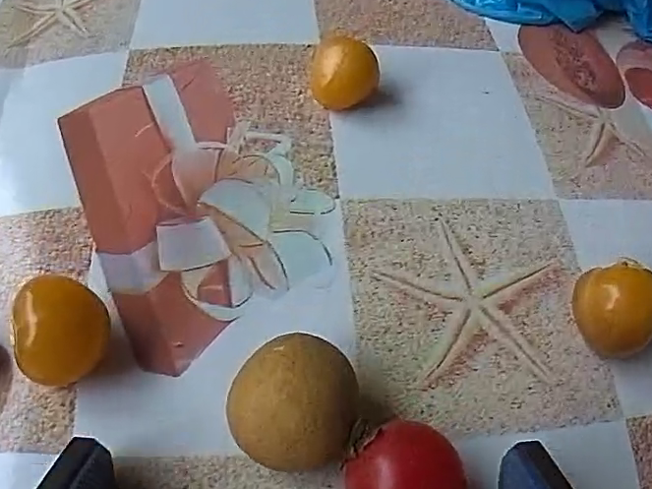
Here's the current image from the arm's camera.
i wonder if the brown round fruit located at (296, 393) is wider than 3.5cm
No.
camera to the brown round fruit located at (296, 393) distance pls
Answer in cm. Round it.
11cm.
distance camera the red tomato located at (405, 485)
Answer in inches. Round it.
4in.
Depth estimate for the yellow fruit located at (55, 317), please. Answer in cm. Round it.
11cm.
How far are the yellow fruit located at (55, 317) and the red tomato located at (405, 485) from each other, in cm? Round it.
7cm.
